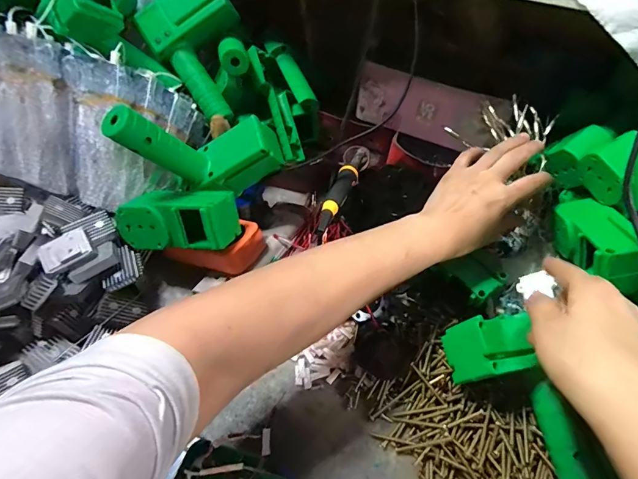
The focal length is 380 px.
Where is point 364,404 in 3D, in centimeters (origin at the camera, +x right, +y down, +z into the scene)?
(4.7, 16.5, 37.6)

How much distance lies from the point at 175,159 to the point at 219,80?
16.5cm

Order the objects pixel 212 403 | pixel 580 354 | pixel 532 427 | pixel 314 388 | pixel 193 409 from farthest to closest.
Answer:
pixel 314 388
pixel 532 427
pixel 212 403
pixel 193 409
pixel 580 354

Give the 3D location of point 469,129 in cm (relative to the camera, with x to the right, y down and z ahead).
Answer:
(20.0, -14.6, 47.8)

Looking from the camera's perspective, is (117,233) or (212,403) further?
(117,233)

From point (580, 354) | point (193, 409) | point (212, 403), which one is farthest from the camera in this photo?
point (212, 403)

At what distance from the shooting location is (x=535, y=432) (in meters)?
0.325

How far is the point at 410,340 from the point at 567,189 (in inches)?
10.44

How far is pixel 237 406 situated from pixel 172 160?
25.7 cm

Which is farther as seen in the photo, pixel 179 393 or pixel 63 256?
pixel 63 256

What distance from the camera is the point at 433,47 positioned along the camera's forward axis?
54.9 centimetres

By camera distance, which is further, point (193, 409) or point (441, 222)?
point (441, 222)

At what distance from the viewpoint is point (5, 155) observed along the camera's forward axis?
473 mm

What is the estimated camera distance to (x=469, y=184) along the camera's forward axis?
0.353m

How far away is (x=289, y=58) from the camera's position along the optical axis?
52.6 cm

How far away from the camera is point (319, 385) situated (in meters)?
0.394

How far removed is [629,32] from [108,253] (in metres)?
0.544

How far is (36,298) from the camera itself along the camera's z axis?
389 millimetres

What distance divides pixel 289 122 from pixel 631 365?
449 millimetres

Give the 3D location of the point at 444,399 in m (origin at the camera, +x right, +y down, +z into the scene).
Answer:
(0.123, 0.155, 0.353)

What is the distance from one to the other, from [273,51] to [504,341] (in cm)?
46.2

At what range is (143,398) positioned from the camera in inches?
8.15

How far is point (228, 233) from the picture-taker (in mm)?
420
